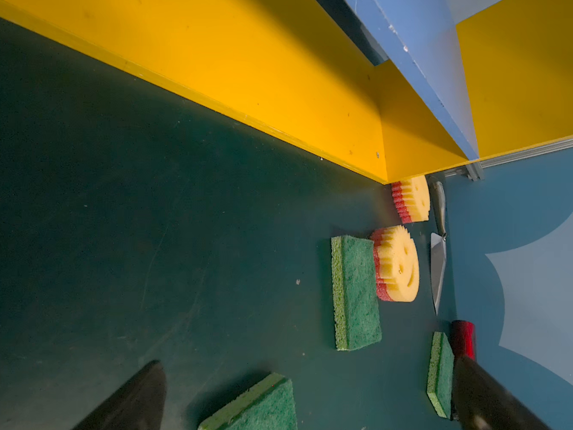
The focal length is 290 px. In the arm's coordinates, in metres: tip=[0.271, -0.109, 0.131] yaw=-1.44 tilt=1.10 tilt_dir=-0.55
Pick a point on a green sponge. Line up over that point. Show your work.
Green sponge: pixel (353, 283)
Going straight down, the gripper lands at: (140, 345)
Gap right in the picture ≈ 0.208 m
Gap up in the picture ≈ 0.041 m
Picture right, in the arm's axes = (cos(yaw), sin(yaw)) = (cos(-1.44), sin(-1.44)) = (0.130, -0.991)
Picture up, in the arm's axes = (-sin(yaw), cos(yaw)) = (0.991, 0.130)
Move = gap right × picture right + gap up × picture up = 0.208 × (0.130, -0.991) + 0.041 × (0.991, 0.130) = (0.068, -0.201) m
Target = tip + move = (0.271, -0.109) + (0.068, -0.201) = (0.339, -0.310) m
Length of the move = √(0.068² + (-0.201)²) = 0.212 m
Lined up before moving (within 0.02 m)? 0.212 ≥ 0.02, so no
